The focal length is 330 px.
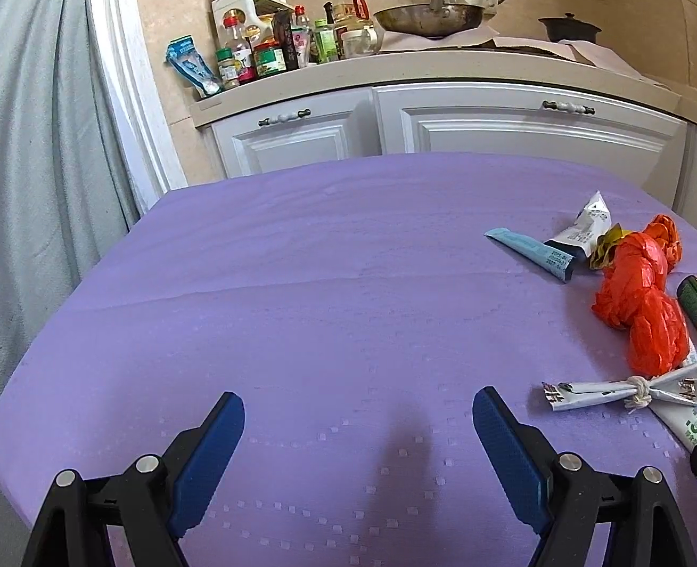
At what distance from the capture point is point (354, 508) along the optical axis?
0.109 metres

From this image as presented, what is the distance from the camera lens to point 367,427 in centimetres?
13.9

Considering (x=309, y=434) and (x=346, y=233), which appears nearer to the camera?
(x=309, y=434)

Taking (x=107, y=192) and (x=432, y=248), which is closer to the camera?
(x=432, y=248)

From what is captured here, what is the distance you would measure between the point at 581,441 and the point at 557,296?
0.103 meters

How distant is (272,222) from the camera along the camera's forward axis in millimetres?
339

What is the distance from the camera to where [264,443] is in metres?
0.140

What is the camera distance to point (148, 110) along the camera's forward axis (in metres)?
0.485

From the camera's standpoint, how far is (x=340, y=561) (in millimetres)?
90

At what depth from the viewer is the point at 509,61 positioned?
0.478 m

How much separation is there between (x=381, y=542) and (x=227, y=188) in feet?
1.586

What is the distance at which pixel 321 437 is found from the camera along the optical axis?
139mm

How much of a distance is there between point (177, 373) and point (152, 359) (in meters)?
0.034

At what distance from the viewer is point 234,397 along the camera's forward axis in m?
0.105

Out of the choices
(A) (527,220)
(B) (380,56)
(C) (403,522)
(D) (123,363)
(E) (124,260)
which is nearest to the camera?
(C) (403,522)

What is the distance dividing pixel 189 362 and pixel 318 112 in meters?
0.601

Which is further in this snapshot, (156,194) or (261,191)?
(156,194)

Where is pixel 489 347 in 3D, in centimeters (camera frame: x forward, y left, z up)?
(16.2, -7.6, -3.4)

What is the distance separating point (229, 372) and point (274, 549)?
0.107 metres

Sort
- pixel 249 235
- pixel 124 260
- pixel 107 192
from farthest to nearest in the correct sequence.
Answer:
pixel 107 192
pixel 124 260
pixel 249 235

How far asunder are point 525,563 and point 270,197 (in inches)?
16.62

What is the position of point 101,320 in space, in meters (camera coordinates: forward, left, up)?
(0.259, 0.250, -0.031)

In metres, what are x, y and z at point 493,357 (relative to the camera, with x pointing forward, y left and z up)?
(0.156, -0.076, -0.038)
